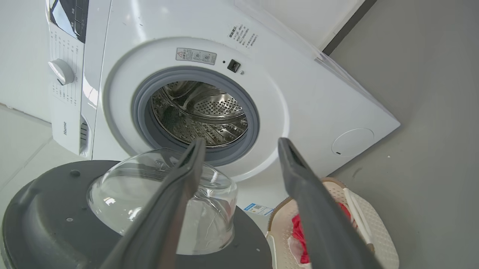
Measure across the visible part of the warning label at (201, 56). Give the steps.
Actual size ~ 8.3 cm
Endpoints: (176, 53), (215, 58)
Size in pixels = sqrt((215 - 176)**2 + (58 - 53)**2) = 39 px
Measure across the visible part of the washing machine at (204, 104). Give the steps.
Actual size ~ 85.3 cm
Endpoints: (50, 104), (381, 104)
Size in pixels = 381 - 50 = 331 px
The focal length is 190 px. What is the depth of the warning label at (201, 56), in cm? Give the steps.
Depth = focal length * actual size / size in pixels = 190 * 8.3 / 39 = 40.4 cm
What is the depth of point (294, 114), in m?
0.457
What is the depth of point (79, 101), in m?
0.465
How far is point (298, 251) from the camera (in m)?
0.532
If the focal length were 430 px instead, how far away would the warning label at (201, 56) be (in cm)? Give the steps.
Depth = focal length * actual size / size in pixels = 430 * 8.3 / 39 = 91.5 cm
